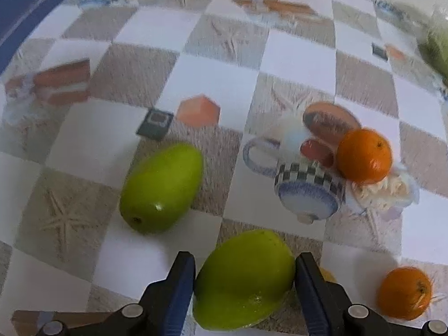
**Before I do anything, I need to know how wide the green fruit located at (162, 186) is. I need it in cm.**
3.5cm.

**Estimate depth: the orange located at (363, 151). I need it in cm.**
16.3cm.

